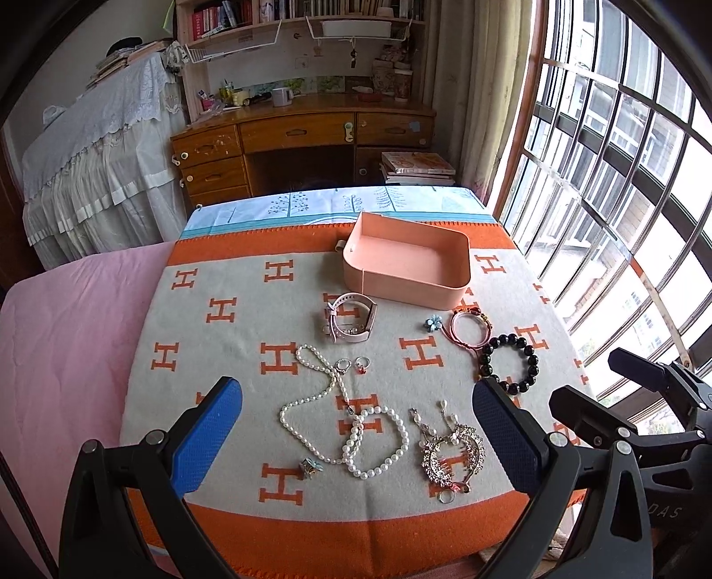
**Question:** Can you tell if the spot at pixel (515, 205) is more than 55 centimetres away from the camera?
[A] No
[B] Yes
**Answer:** B

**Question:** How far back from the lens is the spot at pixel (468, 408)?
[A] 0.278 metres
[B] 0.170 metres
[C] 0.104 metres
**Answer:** A

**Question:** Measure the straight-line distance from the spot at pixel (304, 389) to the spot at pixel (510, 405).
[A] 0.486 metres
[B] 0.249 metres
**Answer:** B

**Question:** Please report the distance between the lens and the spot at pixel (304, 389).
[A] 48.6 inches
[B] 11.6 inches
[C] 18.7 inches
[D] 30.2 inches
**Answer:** B

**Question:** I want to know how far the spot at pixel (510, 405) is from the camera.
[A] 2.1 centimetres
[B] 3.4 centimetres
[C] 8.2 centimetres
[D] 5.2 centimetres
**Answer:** C

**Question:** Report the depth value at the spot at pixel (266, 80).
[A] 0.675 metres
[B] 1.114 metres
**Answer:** B

